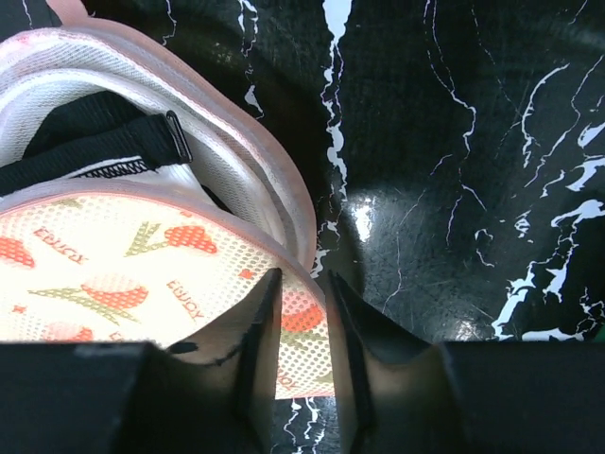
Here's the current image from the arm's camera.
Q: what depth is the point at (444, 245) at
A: 18.3 cm
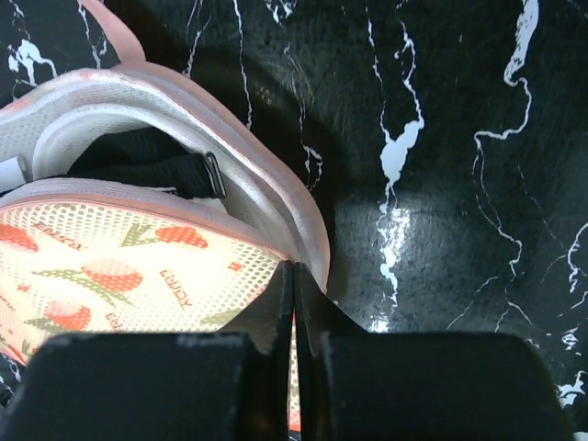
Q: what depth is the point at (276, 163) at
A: 14.1 cm
